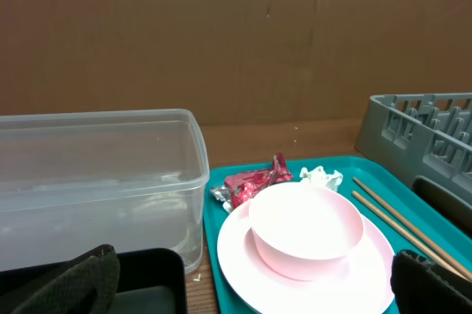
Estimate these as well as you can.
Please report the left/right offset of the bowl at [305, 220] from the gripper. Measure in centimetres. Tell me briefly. Estimate: 5.9 centimeters right.
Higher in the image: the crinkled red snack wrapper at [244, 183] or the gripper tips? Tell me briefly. In the image, the crinkled red snack wrapper at [244, 183] appears higher than the gripper tips.
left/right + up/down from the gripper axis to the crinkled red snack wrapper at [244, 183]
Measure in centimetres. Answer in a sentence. It's 1.6 centimeters left and 12.7 centimeters down in the gripper's frame.
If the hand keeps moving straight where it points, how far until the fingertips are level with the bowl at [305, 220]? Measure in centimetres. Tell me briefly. Still 20.5 centimeters.
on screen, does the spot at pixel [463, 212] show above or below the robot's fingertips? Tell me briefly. The spot at pixel [463, 212] appears above the robot's fingertips in the picture.
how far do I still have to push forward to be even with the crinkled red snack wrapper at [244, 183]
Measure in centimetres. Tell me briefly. About 26.1 centimeters, forward only.
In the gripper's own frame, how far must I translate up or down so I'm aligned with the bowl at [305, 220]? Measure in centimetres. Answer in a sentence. The up/down offset of the bowl at [305, 220] from the tool axis, in the gripper's frame, is 14.3 centimeters down.
